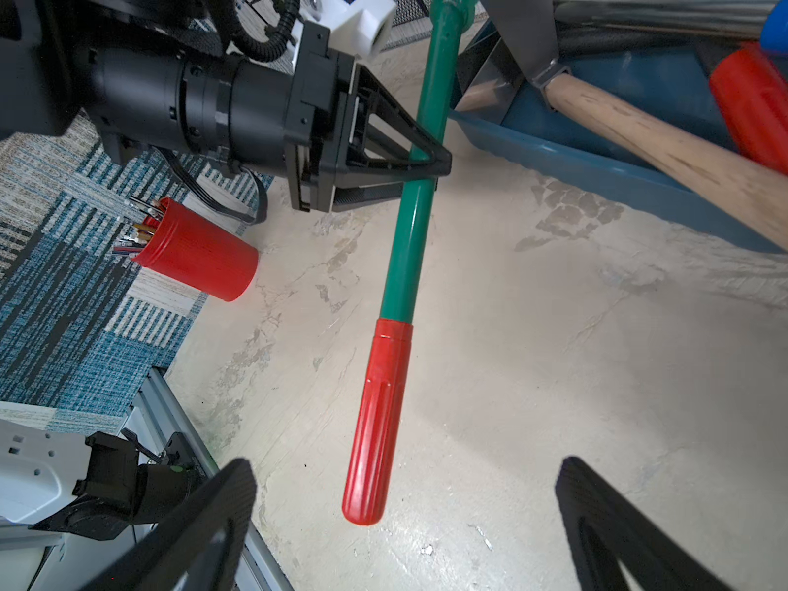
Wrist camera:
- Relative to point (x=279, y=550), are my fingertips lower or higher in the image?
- higher
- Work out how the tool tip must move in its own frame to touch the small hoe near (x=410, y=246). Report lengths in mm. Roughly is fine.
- 2 mm right, 14 mm up, 152 mm forward
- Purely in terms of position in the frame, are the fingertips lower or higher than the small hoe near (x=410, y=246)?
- lower
